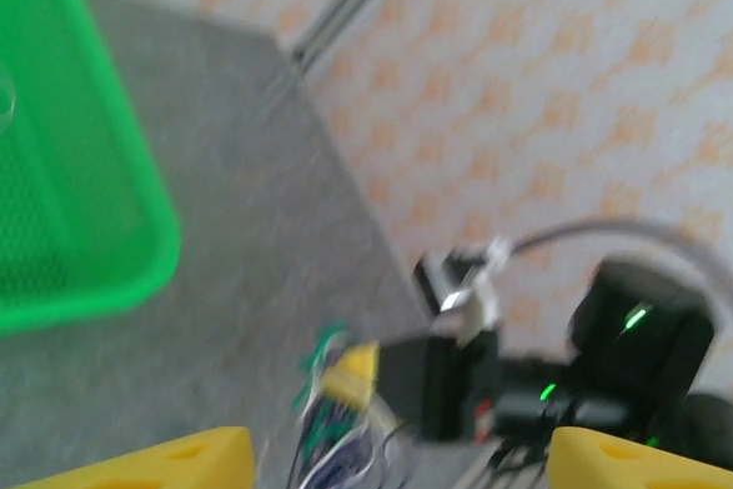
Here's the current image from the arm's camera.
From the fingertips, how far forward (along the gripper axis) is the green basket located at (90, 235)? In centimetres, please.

29.0 cm

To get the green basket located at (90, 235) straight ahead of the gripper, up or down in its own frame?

down

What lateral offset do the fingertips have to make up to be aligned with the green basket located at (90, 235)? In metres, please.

0.248 m to the left

